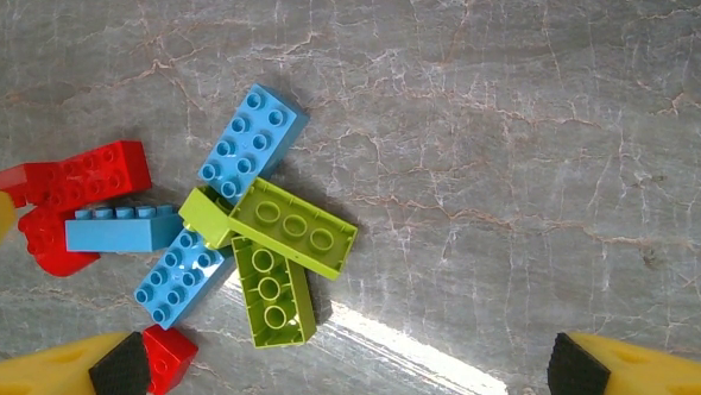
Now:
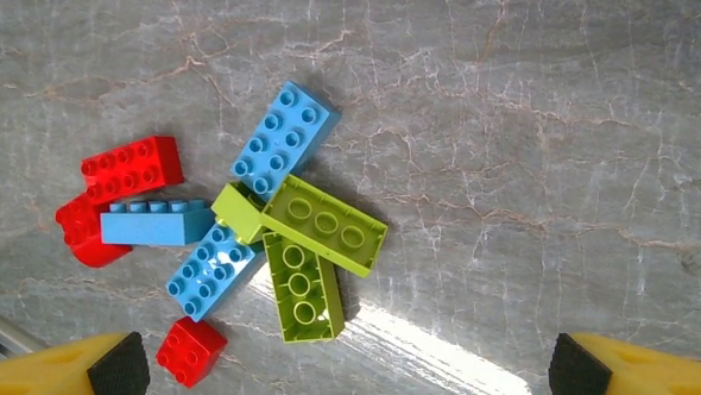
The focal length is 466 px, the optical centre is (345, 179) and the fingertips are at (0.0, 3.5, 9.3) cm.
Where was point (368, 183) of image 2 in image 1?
[337, 185]
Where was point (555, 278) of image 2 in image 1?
[523, 277]
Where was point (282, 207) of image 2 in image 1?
[250, 211]
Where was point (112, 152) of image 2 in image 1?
[77, 158]
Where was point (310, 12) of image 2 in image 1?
[277, 14]
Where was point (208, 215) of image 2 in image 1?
[176, 221]
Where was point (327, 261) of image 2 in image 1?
[296, 264]
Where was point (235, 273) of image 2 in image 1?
[205, 278]
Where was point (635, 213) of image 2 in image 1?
[598, 210]
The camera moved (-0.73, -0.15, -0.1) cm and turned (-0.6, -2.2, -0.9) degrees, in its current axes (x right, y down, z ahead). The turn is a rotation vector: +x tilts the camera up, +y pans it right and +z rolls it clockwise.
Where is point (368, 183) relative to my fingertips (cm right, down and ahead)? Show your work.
Same point in image 1: (337, 185)
Lens distortion: small
With the camera's turn undone = (337, 185) rotated by (0.6, 2.2, 0.9) degrees = (355, 180)
Shift in x = 355 - 368 = -13 px
Pixels from centre = 355 - 345 = 10 px
Depth = (focal length · move right - pixels from centre · move ahead) / shift = (466 · (-0.73) - 10 · (-0.1)) / (-13) = (-340.18 - (-1)) / (-13) = -339.18 / (-13) = 26.1 cm
Right of the camera = (x - centre x) · depth / focal length = (368 - 345) · 26.1 / 466 = 1.3 cm
Down from the camera = (y - centre y) · depth / focal length = (183 - 179) · 26.1 / 466 = 0.2 cm
Offset = (right, down, depth) - fingertips = (1.3, 0.2, 26.1) - (0.0, 3.5, 9.3) = (1.3, -3.3, 16.8) cm
Between the fingers? no
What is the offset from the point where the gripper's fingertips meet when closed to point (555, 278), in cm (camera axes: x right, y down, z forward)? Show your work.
Same point in image 1: (523, 277)
Lens distortion: small
With the camera's turn undone = (523, 277) rotated by (0.6, 2.2, 0.9) degrees = (542, 276)
Shift in x = 542 - 555 = -13 px
Pixels from centre = 542 - 345 = 197 px
Depth = (focal length · move right - pixels from centre · move ahead) / shift = (466 · (-0.73) - 197 · (-0.1)) / (-13) = (-340.18 - (-19.7)) / (-13) = -320.48 / (-13) = 24.7 cm
Right of the camera = (x - centre x) · depth / focal length = (555 - 345) · 24.7 / 466 = 11.1 cm
Down from the camera = (y - centre y) · depth / focal length = (278 - 179) · 24.7 / 466 = 5.2 cm
Offset = (right, down, depth) - fingertips = (11.1, 5.2, 24.7) - (0.0, 3.5, 9.3) = (11.1, 1.7, 15.4) cm
Between the fingers? no
